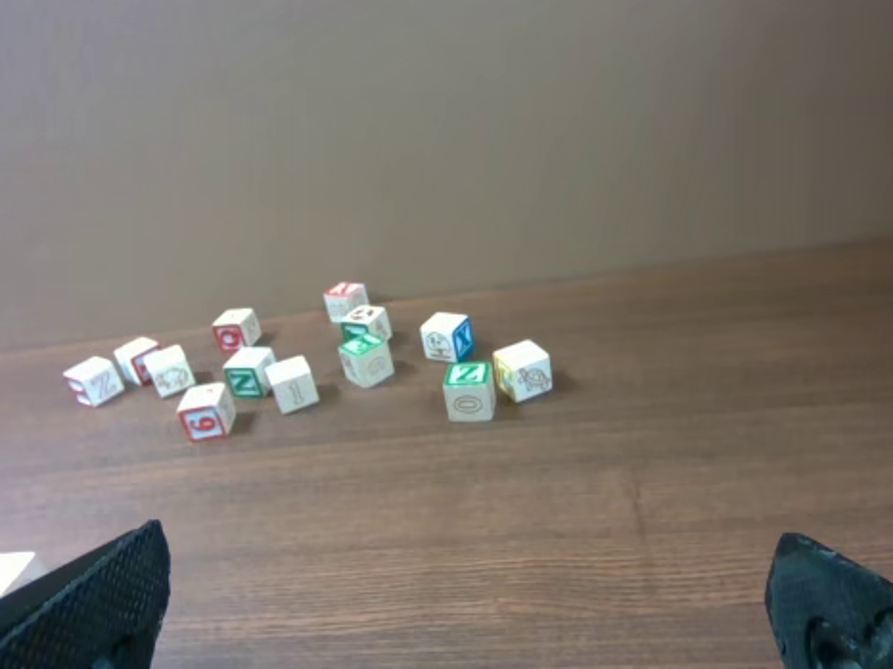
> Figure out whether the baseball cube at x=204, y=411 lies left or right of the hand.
Left
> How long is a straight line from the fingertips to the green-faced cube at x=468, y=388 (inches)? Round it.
13in
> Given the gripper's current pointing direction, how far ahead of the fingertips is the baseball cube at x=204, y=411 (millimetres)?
316mm
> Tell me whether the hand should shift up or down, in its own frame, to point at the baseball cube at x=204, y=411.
Down
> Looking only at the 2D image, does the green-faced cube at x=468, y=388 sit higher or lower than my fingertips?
Higher
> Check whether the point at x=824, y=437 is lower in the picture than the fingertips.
No
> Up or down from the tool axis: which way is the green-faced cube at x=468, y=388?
Down
